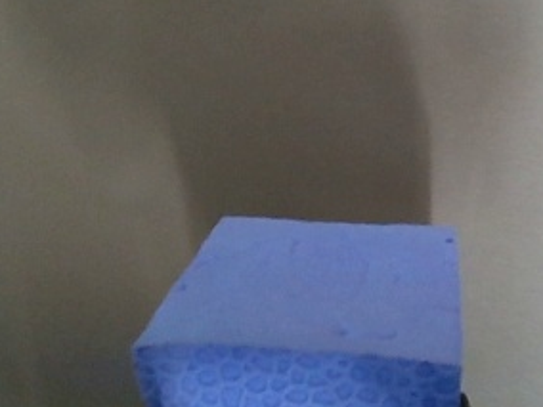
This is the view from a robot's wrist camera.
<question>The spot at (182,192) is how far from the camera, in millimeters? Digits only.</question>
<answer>228</answer>
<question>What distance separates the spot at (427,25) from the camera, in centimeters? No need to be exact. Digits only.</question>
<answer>19</answer>
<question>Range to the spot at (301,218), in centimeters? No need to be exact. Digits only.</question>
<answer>22</answer>
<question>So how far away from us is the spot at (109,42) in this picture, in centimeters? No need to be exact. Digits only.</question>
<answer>22</answer>
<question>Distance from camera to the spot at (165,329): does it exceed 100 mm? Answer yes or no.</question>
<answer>Yes</answer>
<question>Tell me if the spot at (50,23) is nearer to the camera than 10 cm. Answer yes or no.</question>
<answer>No</answer>
